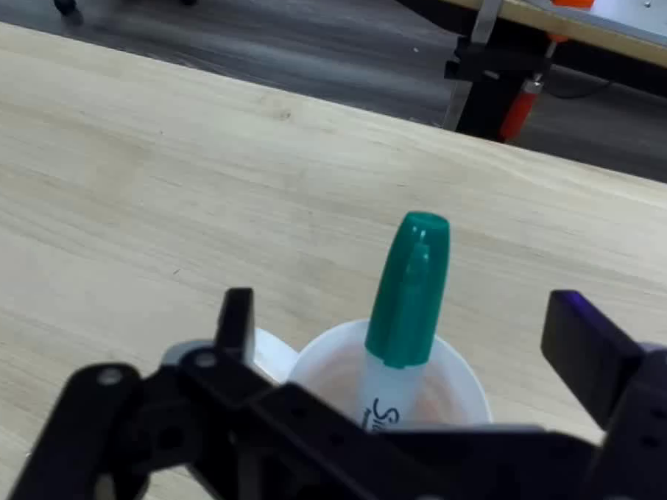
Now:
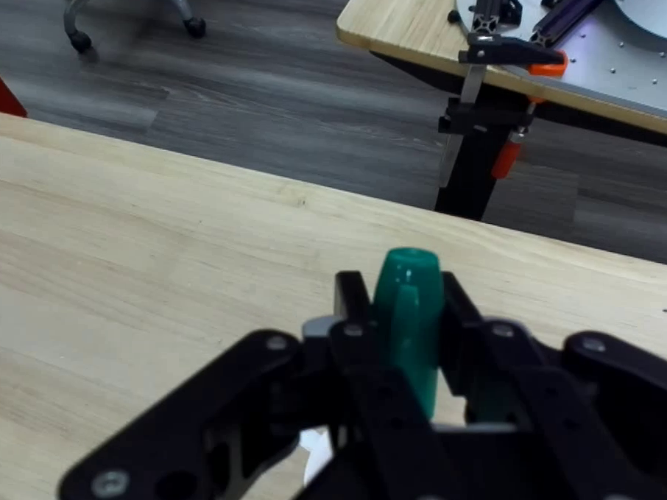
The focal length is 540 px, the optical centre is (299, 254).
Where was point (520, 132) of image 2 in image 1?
[536, 80]
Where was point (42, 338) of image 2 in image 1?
out of view
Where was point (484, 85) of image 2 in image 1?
[499, 19]
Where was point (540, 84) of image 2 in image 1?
[563, 17]
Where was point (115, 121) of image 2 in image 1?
hidden
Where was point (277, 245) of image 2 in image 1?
[253, 163]
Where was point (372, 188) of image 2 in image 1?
hidden
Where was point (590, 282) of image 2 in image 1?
[636, 215]
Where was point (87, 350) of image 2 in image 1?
[10, 276]
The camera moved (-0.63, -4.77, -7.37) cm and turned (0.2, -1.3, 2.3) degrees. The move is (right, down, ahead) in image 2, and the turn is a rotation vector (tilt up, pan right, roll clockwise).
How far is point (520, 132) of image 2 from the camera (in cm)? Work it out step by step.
In image 1: (536, 80)
Lens distortion: small
Without the rotation = (536, 80) rotated by (-0.2, 1.3, -2.3) degrees = (543, 71)
Shift in y = 71 − 132 = -61 px
Pixels from centre = 71 − 254 = -183 px
Depth = (focal length × move down − pixels from centre × move ahead) ÷ shift = (540 × (-4.77) − (-183) × (-7.37)) ÷ (-61) = (-2575.8 − 1348.71) ÷ (-61) = -3924.51 ÷ (-61) = 64.3 cm
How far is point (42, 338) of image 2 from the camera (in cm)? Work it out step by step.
In image 1: out of view, so can't triangulate
Estimated depth ≈ 39.0 cm
